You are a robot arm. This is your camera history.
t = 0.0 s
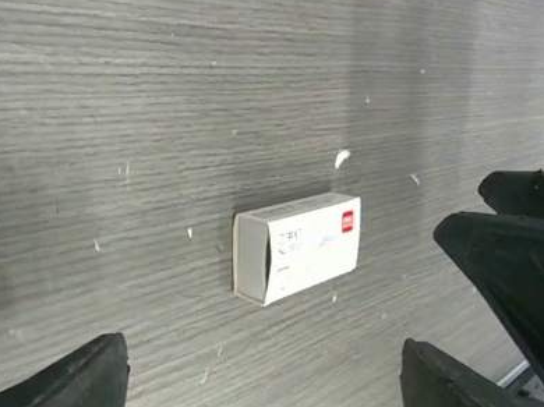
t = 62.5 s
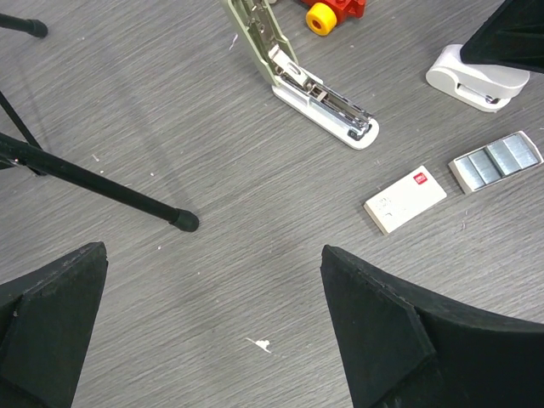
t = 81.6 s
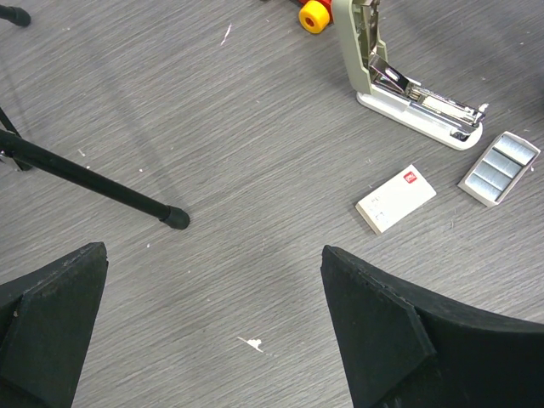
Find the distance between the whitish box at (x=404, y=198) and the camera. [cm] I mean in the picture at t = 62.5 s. 29.3 centimetres
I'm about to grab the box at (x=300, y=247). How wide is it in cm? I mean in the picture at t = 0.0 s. 3.2 centimetres
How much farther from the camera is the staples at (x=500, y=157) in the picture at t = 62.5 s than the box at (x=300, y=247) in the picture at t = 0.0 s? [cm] 6.8 centimetres
